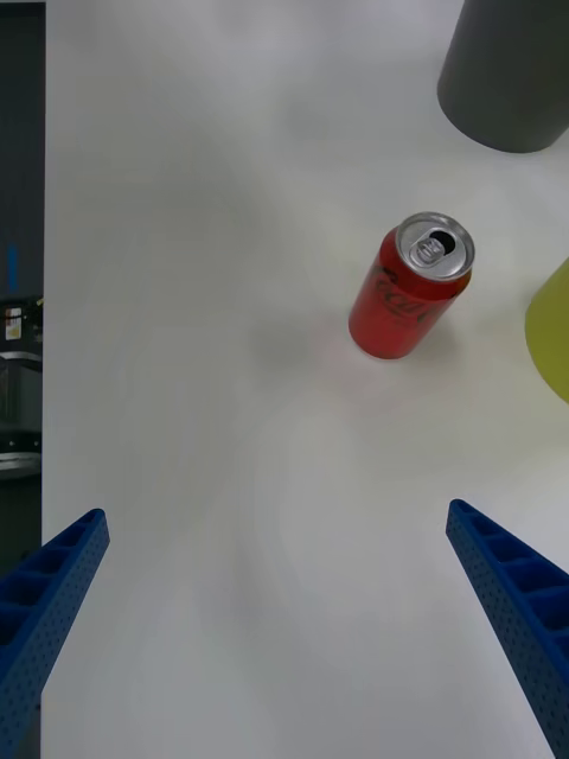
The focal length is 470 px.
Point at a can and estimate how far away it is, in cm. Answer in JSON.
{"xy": [408, 287], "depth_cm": 30.8}
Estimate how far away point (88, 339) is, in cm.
38.4
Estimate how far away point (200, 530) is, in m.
0.340
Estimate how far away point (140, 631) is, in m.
0.311
